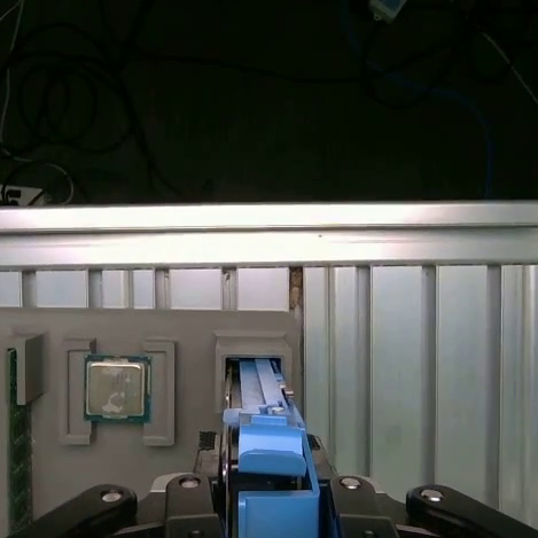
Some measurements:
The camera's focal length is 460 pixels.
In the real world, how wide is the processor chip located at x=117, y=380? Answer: Something like 3.4 cm.
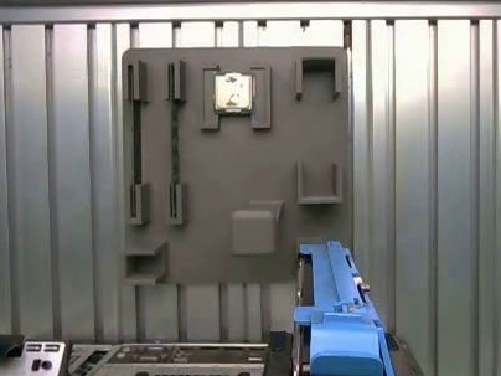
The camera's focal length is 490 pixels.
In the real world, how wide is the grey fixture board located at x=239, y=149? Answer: Something like 20.2 cm.
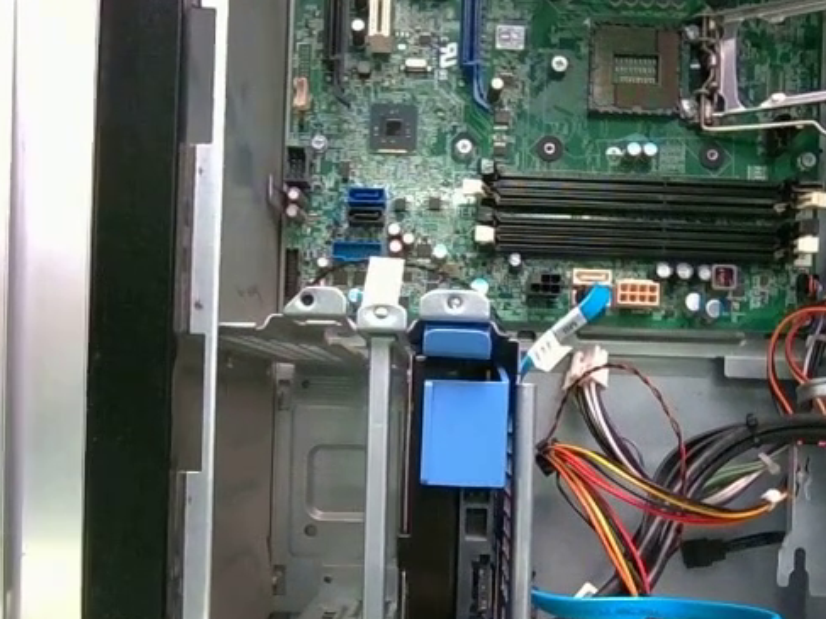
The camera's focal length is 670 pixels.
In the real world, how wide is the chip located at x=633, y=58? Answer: Something like 4.0 cm.
